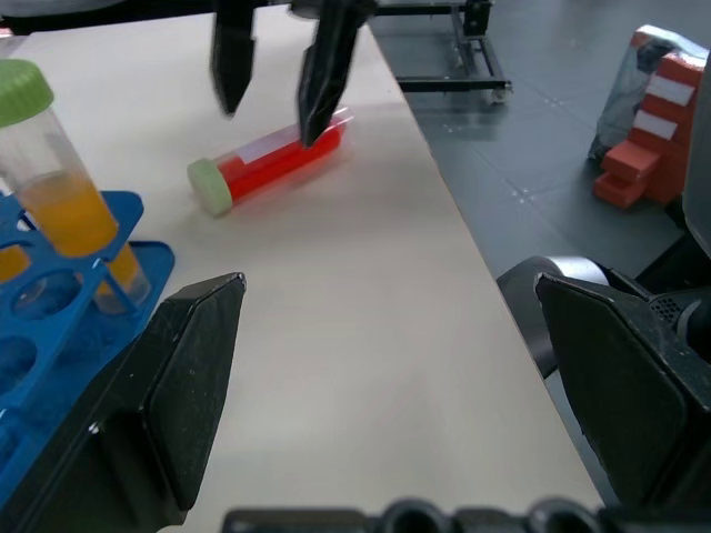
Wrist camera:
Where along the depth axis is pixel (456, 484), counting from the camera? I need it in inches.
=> Roughly 6.3 in from the viewpoint.
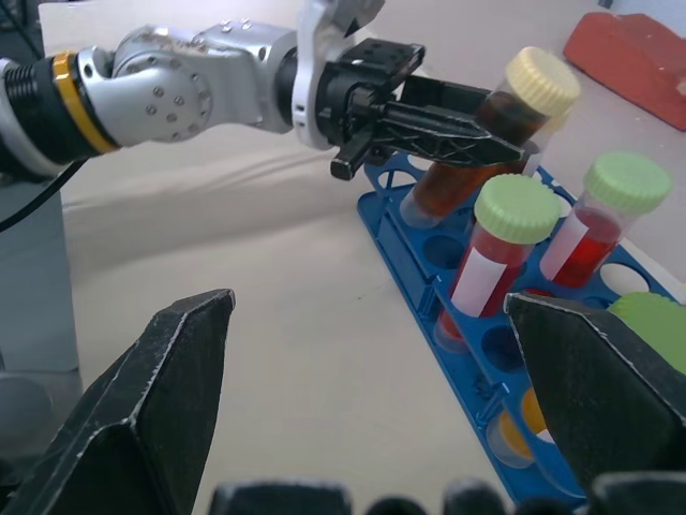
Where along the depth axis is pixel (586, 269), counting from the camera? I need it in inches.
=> Roughly 9.0 in from the viewpoint.
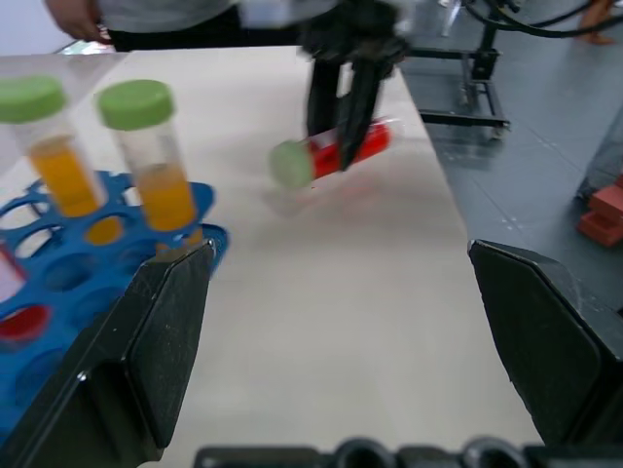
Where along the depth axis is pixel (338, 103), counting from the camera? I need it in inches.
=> Roughly 11.1 in from the viewpoint.
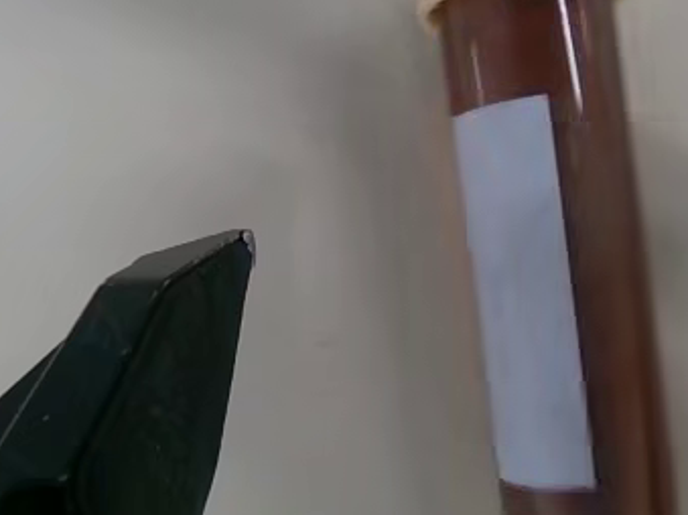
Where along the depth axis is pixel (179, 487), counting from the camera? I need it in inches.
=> Roughly 3.1 in from the viewpoint.
